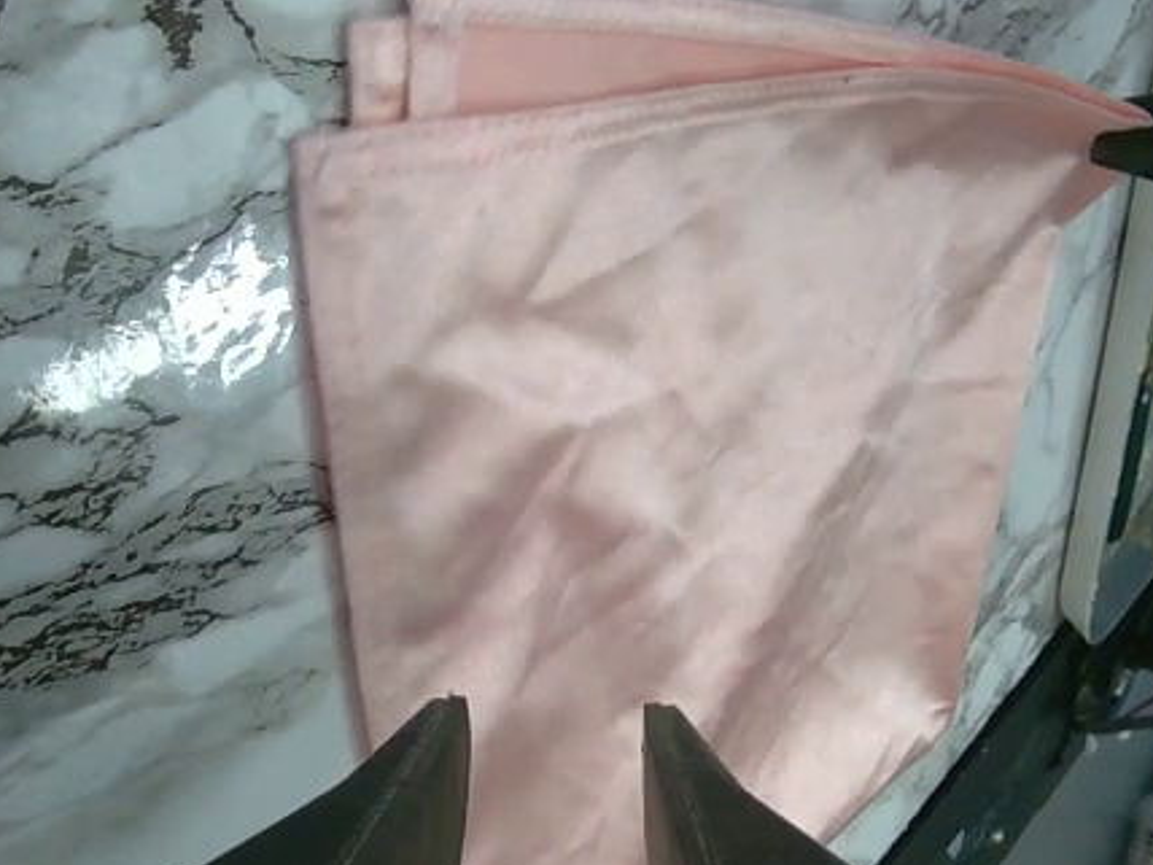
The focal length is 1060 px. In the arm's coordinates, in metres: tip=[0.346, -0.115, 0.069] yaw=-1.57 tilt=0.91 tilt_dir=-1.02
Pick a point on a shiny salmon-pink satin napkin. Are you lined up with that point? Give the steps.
Shiny salmon-pink satin napkin: at (677, 276)
Going straight down, the gripper lands at: (335, 614)
Error right in the image ≈ 0.087 m
Error up in the image ≈ 0.046 m
Image right, in the arm's axes = (cos(yaw), sin(yaw)) = (cos(-1.57), sin(-1.57)) = (0.001, -1.000)
Image up, in the arm's axes = (-sin(yaw), cos(yaw)) = (1.000, 0.001)
Move = error right * image right + error up * image up = 0.087 * (0.001, -1.000) + 0.046 * (1.000, 0.001) = (0.046, -0.087) m
New position = tip + move = (0.346, -0.115) + (0.046, -0.087) = (0.392, -0.202) m
Distance to move = sqrt(0.046^2 + (-0.087)^2) = 0.098 m
Lined up (within 0.02 m)? 0.098 >= 0.02, so no
